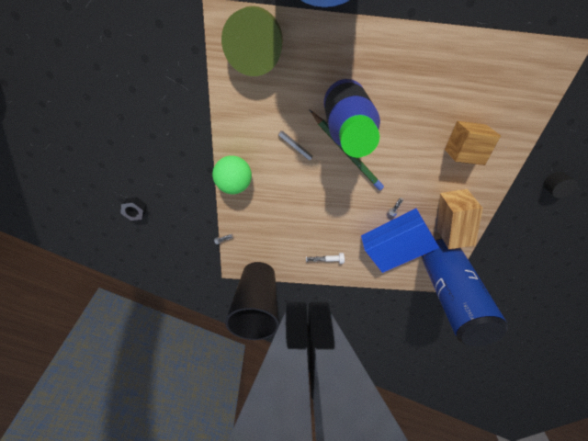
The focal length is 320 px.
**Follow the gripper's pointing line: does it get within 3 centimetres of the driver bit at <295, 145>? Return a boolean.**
false

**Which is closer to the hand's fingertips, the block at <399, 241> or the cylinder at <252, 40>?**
the cylinder

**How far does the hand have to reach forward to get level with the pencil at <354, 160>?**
25.3 centimetres

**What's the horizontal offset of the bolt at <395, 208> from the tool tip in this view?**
12.2 centimetres to the right

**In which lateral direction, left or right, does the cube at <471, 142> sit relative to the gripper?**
right

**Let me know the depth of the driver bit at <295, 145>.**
34.8 centimetres

